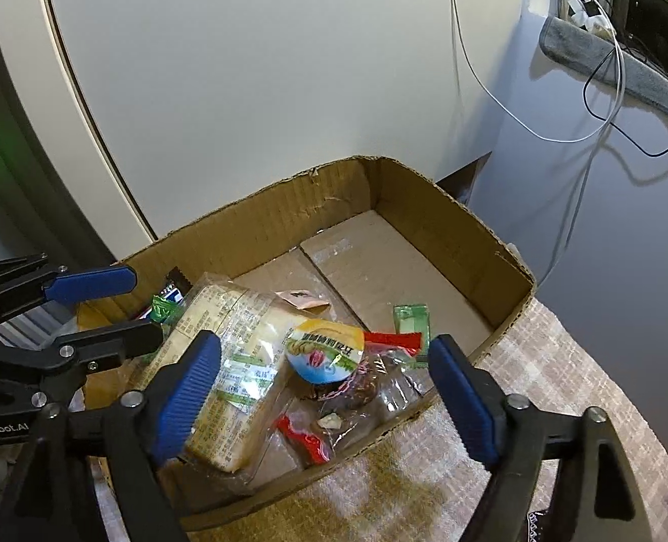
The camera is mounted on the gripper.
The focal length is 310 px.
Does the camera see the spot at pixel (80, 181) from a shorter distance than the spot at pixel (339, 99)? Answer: Yes
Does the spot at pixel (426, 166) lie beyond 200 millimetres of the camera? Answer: Yes
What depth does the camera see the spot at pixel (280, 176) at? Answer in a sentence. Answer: From the lens, the spot at pixel (280, 176) is about 303 millimetres away.
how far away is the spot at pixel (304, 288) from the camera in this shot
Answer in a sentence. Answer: The picture puts the spot at pixel (304, 288) at a depth of 234 millimetres.
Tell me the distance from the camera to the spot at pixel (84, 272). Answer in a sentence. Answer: The distance between the lens and the spot at pixel (84, 272) is 133 millimetres.
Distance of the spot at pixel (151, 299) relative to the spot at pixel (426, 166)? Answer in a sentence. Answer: As the crow flies, the spot at pixel (426, 166) to the spot at pixel (151, 299) is 425 millimetres.
